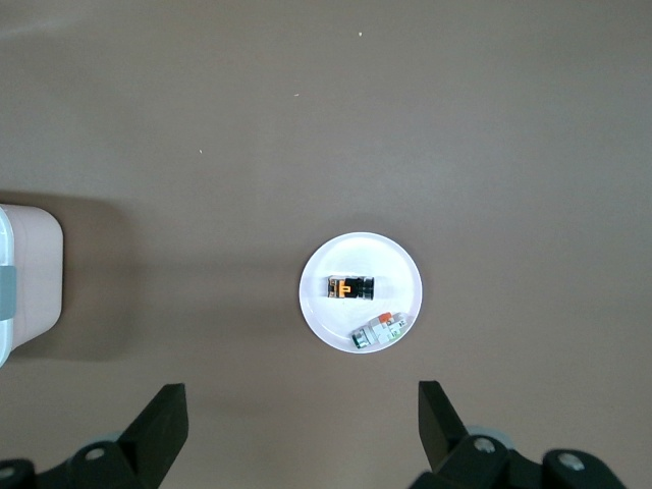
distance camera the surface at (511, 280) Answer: 0.605 meters
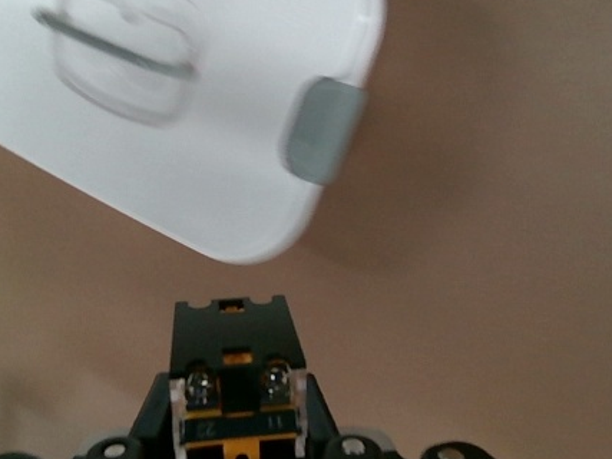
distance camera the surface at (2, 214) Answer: 0.664 meters
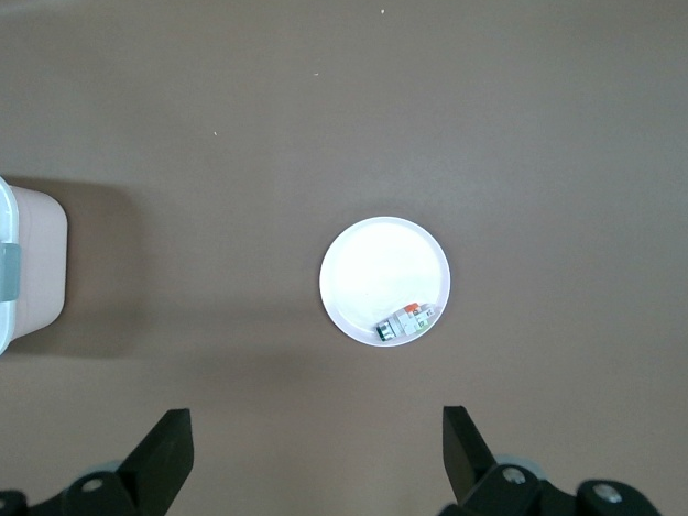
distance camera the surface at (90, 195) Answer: 0.619 meters
